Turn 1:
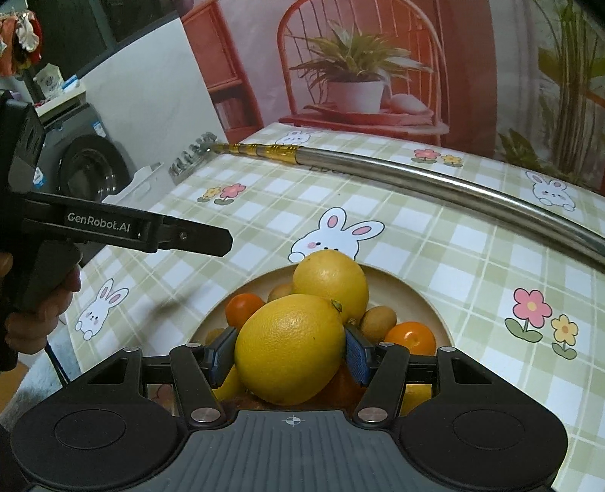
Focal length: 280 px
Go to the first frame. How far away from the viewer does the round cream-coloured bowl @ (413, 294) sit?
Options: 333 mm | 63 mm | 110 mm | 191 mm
191 mm
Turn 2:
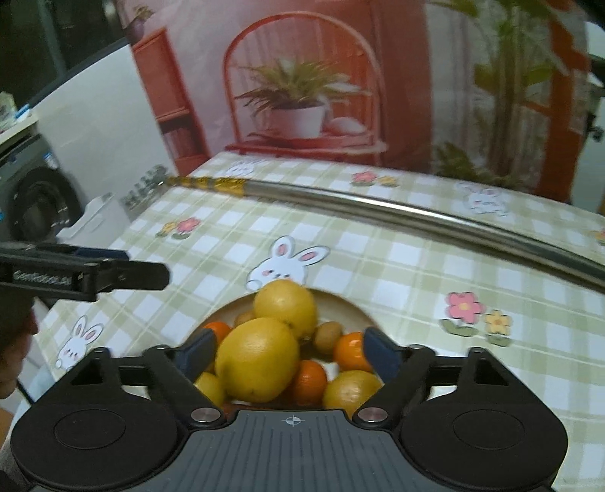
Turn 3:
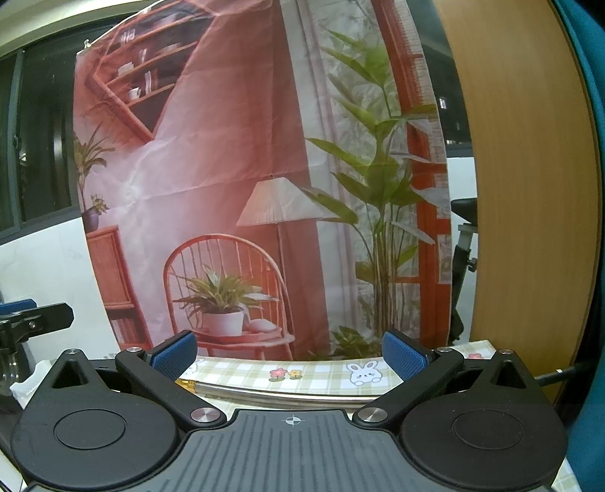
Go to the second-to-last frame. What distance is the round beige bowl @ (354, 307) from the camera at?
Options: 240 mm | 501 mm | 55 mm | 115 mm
240 mm
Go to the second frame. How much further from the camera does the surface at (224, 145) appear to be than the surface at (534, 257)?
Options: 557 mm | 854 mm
557 mm
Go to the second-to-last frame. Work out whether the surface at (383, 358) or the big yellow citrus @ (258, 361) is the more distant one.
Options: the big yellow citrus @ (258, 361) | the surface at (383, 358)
the big yellow citrus @ (258, 361)
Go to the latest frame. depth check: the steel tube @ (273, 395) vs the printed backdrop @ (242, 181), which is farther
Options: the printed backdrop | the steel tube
the printed backdrop
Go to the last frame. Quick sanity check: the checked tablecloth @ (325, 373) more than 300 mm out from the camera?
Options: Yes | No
Yes
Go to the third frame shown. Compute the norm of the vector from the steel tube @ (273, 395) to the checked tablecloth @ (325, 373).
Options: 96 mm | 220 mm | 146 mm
146 mm
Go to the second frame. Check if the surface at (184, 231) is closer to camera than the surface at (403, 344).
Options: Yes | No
No
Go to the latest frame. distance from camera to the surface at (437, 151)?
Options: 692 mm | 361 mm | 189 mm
692 mm
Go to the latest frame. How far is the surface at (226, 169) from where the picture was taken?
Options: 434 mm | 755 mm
755 mm
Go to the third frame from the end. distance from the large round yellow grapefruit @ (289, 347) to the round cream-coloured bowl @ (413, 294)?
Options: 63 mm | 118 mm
118 mm
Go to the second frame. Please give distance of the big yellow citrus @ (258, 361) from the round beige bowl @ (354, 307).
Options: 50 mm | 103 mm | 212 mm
103 mm
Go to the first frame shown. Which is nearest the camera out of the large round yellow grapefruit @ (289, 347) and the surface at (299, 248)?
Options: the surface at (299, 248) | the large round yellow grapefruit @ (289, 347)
the large round yellow grapefruit @ (289, 347)
